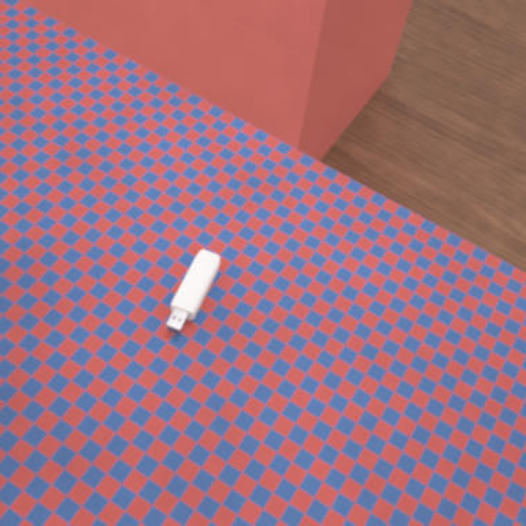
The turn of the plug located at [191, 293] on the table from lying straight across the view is 69 deg.
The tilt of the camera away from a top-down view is 33 deg.
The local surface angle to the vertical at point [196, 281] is 89 deg.
